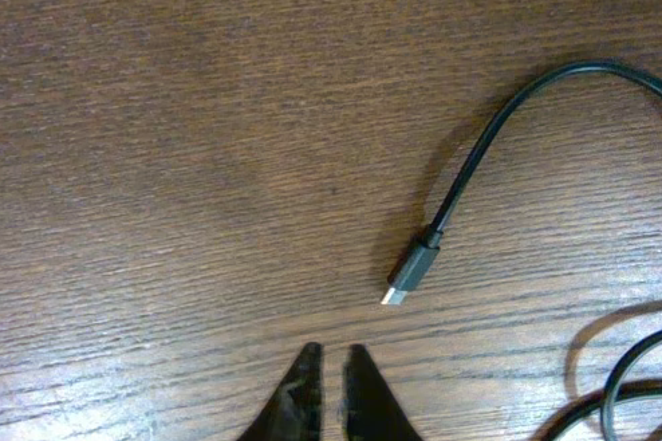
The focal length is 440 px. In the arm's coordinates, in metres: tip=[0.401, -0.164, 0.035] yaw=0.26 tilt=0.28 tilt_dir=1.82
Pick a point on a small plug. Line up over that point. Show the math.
Small plug: at (413, 266)
Going straight down, the gripper lands at: (341, 296)
Gap right in the picture: about 0.022 m
Gap up in the picture: about 0.012 m
Picture right, in the arm's axes = (cos(yaw), sin(yaw)) = (cos(0.26), sin(0.26)) = (0.966, 0.257)
Picture up, in the arm's axes = (-sin(yaw), cos(yaw)) = (-0.257, 0.966)
Move = gap right * picture right + gap up * picture up = 0.022 * (0.966, 0.257) + 0.012 * (-0.257, 0.966) = (0.018, 0.017) m
Target = tip + move = (0.401, -0.164) + (0.018, 0.017) = (0.419, -0.147) m
Length of the move = sqrt(0.018^2 + 0.017^2) = 0.025 m
Already lined up (within 0.02 m)? 0.025 >= 0.02, so no
